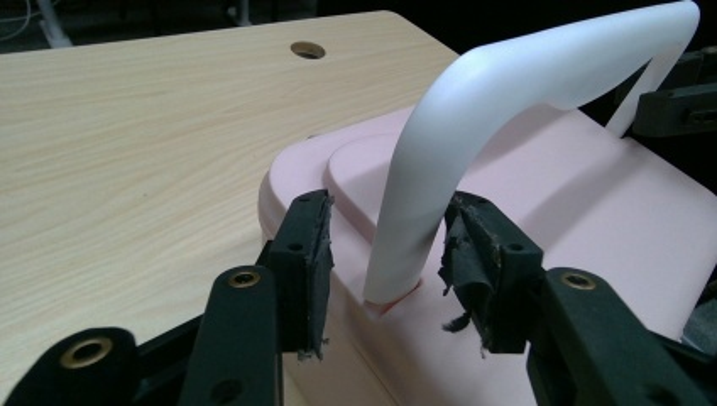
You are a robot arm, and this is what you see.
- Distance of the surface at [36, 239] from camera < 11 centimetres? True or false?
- false
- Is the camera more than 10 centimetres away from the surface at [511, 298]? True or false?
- false
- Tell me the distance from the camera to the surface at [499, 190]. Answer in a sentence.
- From where the picture was taken, the surface at [499, 190] is about 16.8 centimetres away.
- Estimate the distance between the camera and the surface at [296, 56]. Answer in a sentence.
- The surface at [296, 56] sits 50.0 centimetres from the camera.
